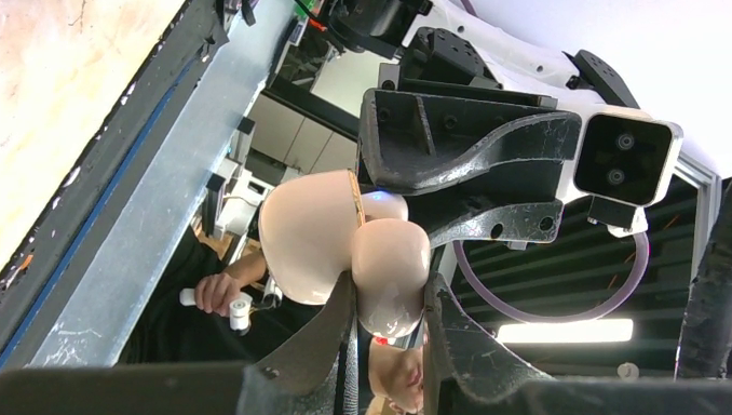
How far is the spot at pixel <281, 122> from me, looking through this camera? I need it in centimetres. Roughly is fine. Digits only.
533
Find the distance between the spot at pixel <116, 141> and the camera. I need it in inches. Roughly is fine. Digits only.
13
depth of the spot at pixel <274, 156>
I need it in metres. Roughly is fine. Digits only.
5.32
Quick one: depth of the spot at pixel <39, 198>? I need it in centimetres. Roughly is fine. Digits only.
27
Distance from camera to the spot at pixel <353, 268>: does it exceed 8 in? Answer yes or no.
No.
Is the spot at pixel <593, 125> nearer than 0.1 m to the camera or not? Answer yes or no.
No.
